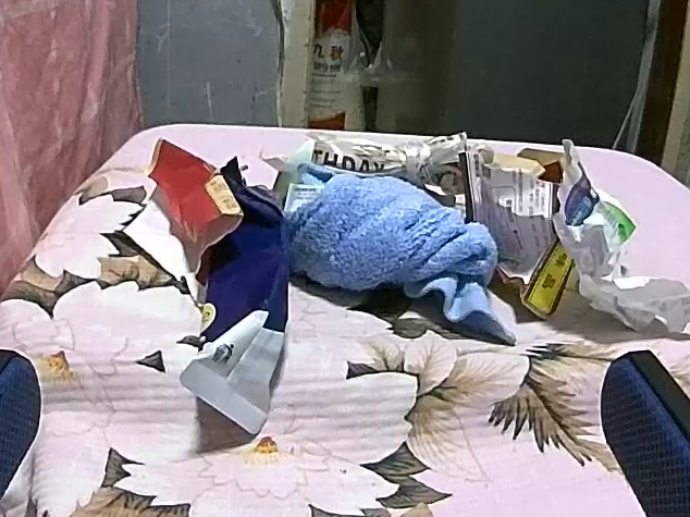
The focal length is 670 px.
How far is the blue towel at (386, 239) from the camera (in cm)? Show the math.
True size ≈ 9.4 cm
Endpoints: (292, 210), (491, 273)
Size in pixels = √((491 − 292)² + (273 − 210)²) = 209 px
Depth = focal length × true size / size in pixels = 670 × 9.4 / 209 = 30.1 cm
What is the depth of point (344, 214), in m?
0.29
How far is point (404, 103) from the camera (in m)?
1.64
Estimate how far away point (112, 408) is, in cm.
23.9
